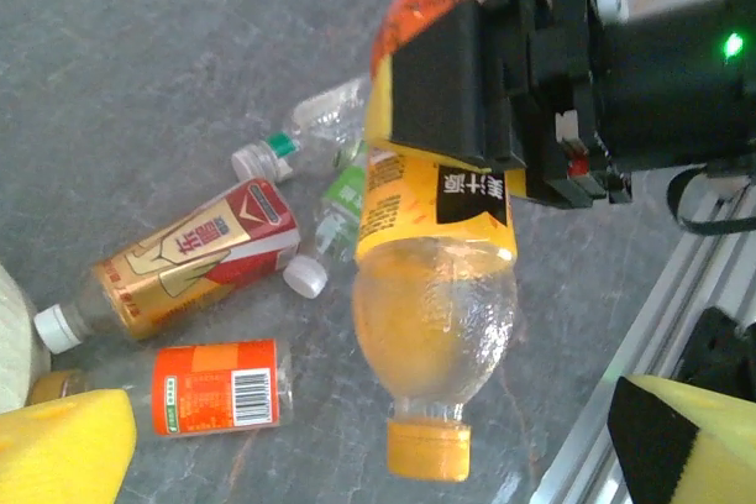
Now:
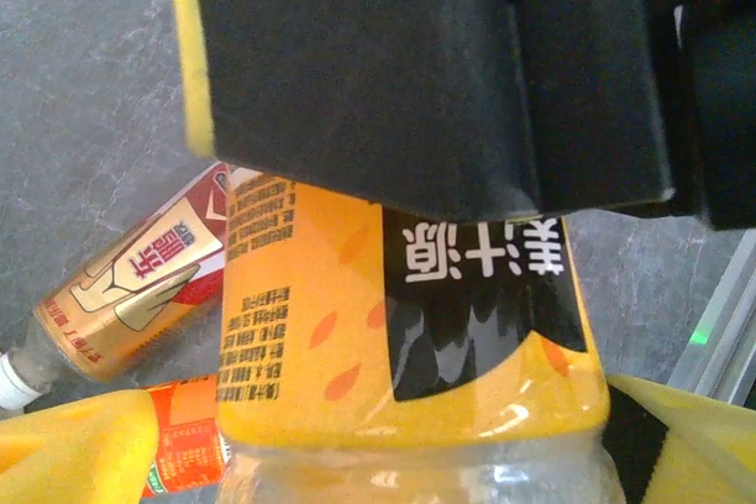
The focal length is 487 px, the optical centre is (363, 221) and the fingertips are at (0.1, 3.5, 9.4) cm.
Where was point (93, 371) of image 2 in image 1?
[130, 324]
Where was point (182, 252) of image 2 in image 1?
[217, 239]
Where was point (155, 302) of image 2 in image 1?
[191, 274]
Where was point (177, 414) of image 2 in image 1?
[198, 363]
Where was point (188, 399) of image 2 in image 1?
[208, 354]
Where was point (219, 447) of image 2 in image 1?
[230, 393]
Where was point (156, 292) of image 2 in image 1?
[193, 266]
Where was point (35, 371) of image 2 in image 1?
[78, 322]
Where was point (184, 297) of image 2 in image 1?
[214, 275]
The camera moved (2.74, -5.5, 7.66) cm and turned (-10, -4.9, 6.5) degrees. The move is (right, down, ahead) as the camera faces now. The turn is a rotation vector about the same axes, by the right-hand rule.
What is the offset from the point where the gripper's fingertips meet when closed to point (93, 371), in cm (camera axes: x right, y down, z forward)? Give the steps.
In image 1: (130, 324)
Lens distortion: small
Corrected for the turn = (130, 324) rotated by (10, 4.9, -6.5) degrees = (192, 257)
Disparity in y = 257 - 371 = -114 px
Pixels from centre = 257 - 221 = 36 px
Depth = (focal length × move down - pixels from centre × move ahead) / disparity = (487 × (-5.5) - 36 × 7.66) / (-114) = (-2678.5 - 275.76) / (-114) = -2954.26 / (-114) = 25.9 cm
Right of the camera ≈ -14.5 cm
Down from the camera ≈ 8.1 cm
Offset = (right, down, depth) - fingertips = (-14.5, 8.1, 25.9) - (0.1, 3.5, 9.4) = (-14.6, 4.6, 16.5) cm
If I closed now, would that point be between the fingertips? no
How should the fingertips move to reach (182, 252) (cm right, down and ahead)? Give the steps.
In image 1: (217, 239)
Lens distortion: small
Corrected for the turn = (217, 239) rotated by (10, 4.9, -6.5) degrees = (259, 168)
Disparity in y = 168 - 252 = -84 px
Pixels from centre = 168 - 221 = -53 px
Depth = (focal length × move down - pixels from centre × move ahead) / disparity = (487 × (-5.5) - (-53) × 7.66) / (-84) = (-2678.5 - (-405.98)) / (-84) = -2272.52 / (-84) = 27.1 cm
Right of the camera = (x - centre x) × depth / focal length = (182 - 363) × 27.1 / 487 = -10.1 cm
Down from the camera = (y - centre y) × depth / focal length = (252 - 221) × 27.1 / 487 = 1.7 cm
Offset = (right, down, depth) - fingertips = (-10.1, 1.7, 27.1) - (0.1, 3.5, 9.4) = (-10.2, -1.8, 17.7) cm
If I closed now, would that point be between the fingertips? no
